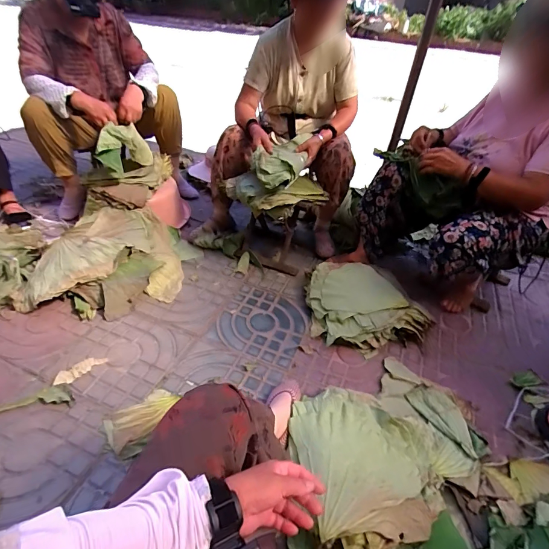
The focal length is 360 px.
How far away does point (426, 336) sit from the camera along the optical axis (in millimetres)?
1167

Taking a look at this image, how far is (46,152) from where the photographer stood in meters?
1.421

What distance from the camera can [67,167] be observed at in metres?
1.475

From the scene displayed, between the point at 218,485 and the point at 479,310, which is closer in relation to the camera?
the point at 218,485

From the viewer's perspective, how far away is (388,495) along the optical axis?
0.716 m

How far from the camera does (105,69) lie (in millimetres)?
1554

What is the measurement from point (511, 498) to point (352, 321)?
0.567m

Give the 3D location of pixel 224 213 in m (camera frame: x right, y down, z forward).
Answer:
(-0.216, -0.266, 1.546)

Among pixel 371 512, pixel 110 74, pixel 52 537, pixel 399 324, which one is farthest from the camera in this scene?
pixel 110 74

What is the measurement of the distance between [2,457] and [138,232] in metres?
0.802

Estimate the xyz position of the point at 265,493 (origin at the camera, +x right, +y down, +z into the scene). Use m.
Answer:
(-0.010, 0.248, 0.402)

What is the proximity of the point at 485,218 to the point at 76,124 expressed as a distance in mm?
1586

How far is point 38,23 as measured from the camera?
50.56 inches

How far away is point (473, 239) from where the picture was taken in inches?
40.85

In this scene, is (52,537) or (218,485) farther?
(218,485)

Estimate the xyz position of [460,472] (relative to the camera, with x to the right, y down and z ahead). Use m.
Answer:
(0.416, 0.444, 0.798)

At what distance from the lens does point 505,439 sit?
0.924 metres

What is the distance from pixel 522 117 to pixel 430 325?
2.698ft

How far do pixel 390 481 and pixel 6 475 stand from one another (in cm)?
81.3

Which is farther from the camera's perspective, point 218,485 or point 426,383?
point 426,383

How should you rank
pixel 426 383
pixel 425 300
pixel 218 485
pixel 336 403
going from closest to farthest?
1. pixel 218 485
2. pixel 336 403
3. pixel 426 383
4. pixel 425 300

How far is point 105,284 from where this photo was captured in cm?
116.8

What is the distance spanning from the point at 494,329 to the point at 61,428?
4.541 ft
